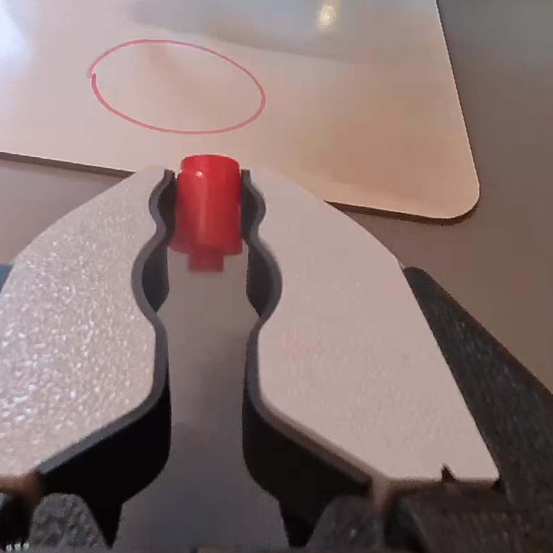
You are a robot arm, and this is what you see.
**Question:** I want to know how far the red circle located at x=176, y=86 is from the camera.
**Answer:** Approx. 229 mm.

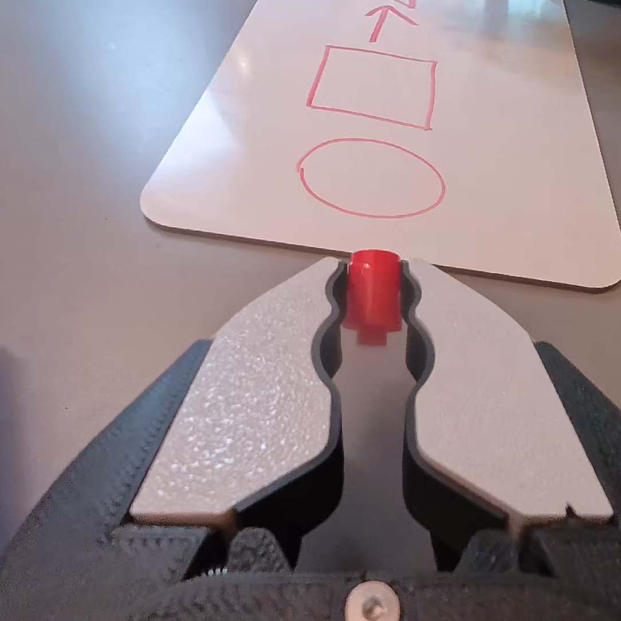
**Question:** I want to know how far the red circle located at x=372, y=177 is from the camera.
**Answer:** Approx. 233 mm.

